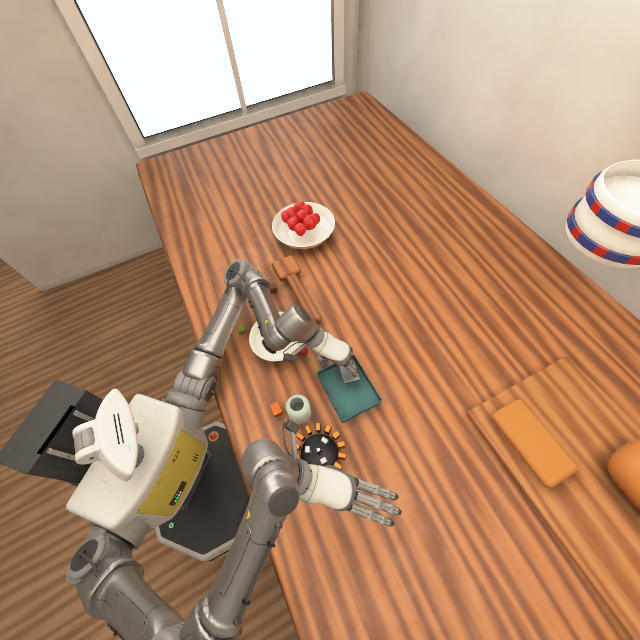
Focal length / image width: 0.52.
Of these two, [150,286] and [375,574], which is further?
[150,286]

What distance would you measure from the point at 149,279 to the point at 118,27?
4.740 feet

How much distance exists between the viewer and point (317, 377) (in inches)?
44.13

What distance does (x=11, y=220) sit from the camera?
6.810 feet

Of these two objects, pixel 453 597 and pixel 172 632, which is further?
pixel 453 597

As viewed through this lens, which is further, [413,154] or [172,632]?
[413,154]

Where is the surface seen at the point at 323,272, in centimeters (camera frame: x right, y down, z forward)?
(1.4, -18.6, 134.8)

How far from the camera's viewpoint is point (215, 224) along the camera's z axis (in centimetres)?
152.1

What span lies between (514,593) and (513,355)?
63.9cm

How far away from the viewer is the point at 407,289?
128.5 cm

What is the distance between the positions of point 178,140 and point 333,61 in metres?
1.090

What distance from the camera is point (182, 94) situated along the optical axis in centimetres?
194.0

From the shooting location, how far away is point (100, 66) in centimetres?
168.4

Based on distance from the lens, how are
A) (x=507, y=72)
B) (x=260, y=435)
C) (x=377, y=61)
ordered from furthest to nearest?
(x=377, y=61) → (x=507, y=72) → (x=260, y=435)

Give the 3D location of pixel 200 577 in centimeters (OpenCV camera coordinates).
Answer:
(-55.0, 118.4, 158.3)

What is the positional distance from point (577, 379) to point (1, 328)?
326.1 cm

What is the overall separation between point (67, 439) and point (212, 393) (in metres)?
0.367

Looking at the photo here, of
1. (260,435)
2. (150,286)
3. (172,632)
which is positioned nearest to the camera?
(172,632)

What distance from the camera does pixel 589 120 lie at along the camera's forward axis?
1201 mm

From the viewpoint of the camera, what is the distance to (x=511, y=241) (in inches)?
54.36

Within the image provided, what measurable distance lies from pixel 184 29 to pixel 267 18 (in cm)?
44.6

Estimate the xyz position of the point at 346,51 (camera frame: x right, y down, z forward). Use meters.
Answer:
(0.170, -1.719, 2.205)

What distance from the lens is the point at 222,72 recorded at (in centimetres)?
194.6
